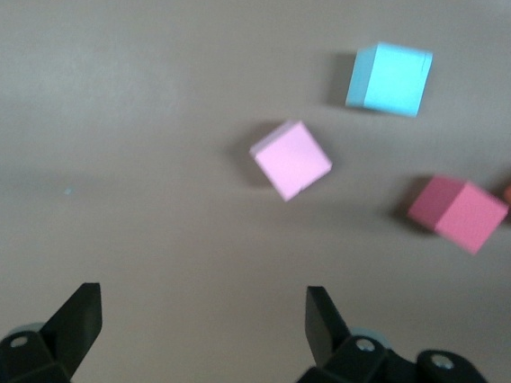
How far is the blue block at [389, 78] laterally from where the fingertips are?
Answer:
18.0 cm right, more or less.
Q: lateral offset of the red block at [458, 213] from the end effector's fingertips.
Answer:
Roughly 26.9 cm right for the red block at [458, 213].
The blue block at [389, 78] is how far from the camera?
Answer:
The blue block at [389, 78] sits about 35.9 cm away.
How far away along the pointing direction is the red block at [458, 213] from the gripper fingertips?
Answer:
22.2 cm.
